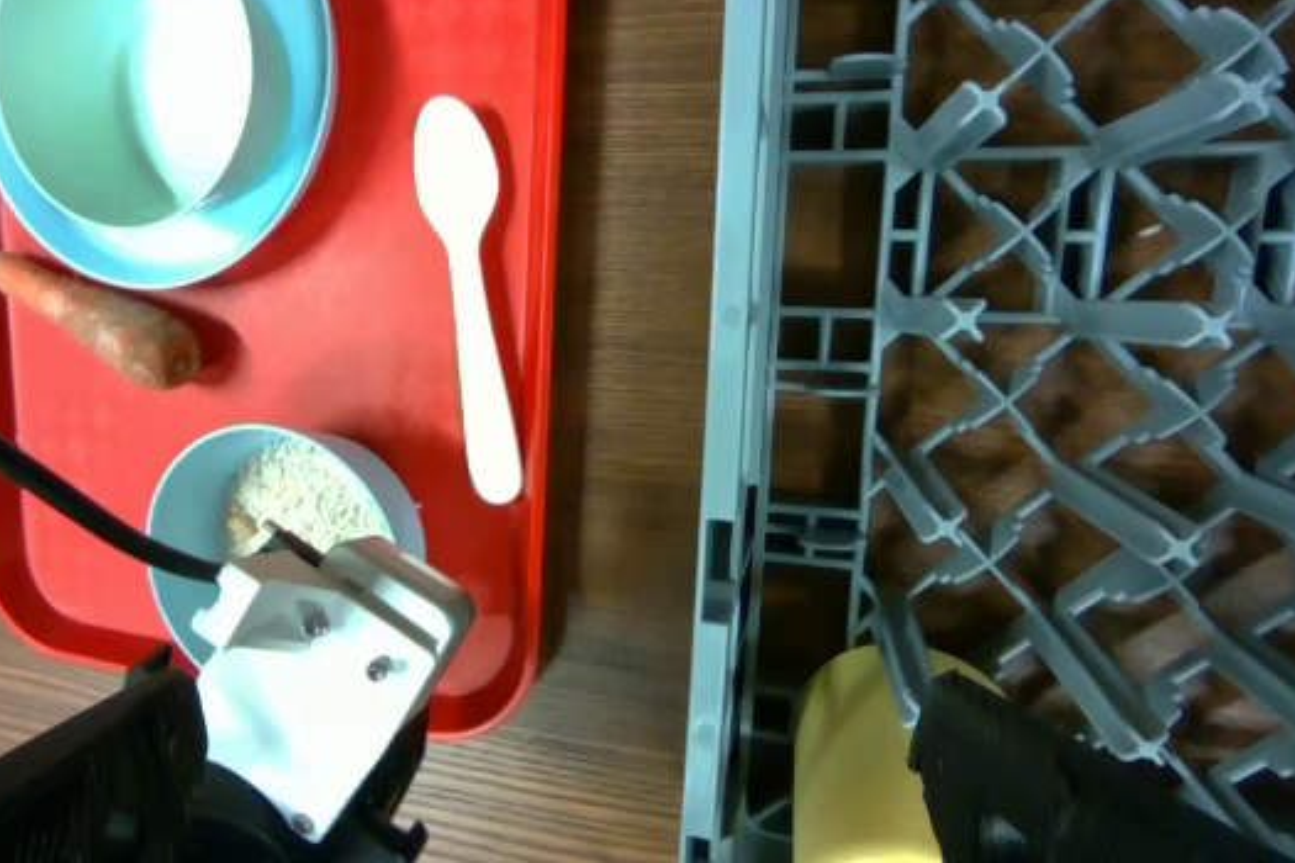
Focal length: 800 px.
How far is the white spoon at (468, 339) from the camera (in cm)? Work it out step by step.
Actual span ≈ 15.8 cm
Edges: (450, 96), (481, 497)
Span in the image = √((481 - 450)² + (497 - 96)²) = 402 px
Distance from the camera = focal length · actual span / span in the image = 800 · 15.8 / 402 = 31.4 cm
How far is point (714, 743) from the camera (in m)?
0.224
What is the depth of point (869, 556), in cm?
29.7
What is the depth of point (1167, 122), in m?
0.200
